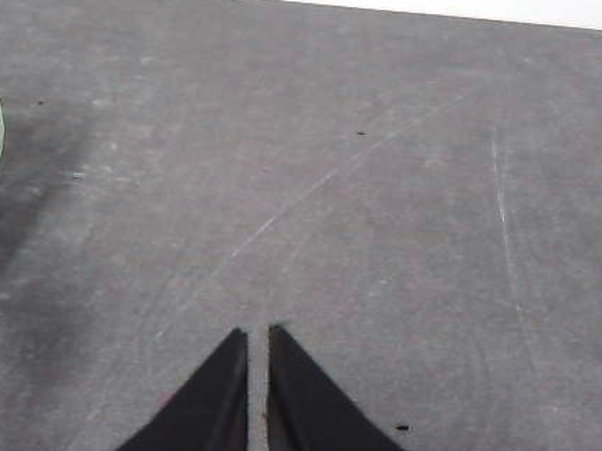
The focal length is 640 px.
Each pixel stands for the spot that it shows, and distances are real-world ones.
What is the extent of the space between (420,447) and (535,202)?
0.684ft

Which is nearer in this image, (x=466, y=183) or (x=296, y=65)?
(x=466, y=183)

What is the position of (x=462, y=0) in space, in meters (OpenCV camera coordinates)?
(0.170, -0.239, 0.685)

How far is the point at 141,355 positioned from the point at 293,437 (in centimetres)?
19.0

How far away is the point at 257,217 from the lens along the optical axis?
35.4cm

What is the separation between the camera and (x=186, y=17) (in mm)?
603

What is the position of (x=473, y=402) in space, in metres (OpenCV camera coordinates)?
(0.070, 0.072, 0.271)

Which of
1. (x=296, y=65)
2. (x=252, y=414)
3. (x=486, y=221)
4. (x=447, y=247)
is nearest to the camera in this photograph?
(x=252, y=414)

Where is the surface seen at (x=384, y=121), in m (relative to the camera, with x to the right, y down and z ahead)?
(0.061, -0.077, 0.471)

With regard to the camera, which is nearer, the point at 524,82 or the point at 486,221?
the point at 486,221

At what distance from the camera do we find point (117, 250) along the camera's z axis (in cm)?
31.6

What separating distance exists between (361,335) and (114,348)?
108 mm

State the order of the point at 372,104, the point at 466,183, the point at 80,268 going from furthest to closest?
the point at 372,104
the point at 466,183
the point at 80,268

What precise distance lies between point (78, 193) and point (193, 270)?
3.54 inches

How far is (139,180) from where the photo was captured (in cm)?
36.8

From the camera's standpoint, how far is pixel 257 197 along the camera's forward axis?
37.0 cm

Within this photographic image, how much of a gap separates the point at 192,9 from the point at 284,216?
35.4 centimetres

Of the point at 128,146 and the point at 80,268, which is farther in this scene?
the point at 128,146

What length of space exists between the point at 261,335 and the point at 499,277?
0.133 metres

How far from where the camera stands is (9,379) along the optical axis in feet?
0.807

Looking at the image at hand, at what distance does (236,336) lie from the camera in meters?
0.115

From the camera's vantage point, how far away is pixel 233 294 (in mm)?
302

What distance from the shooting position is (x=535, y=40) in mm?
667
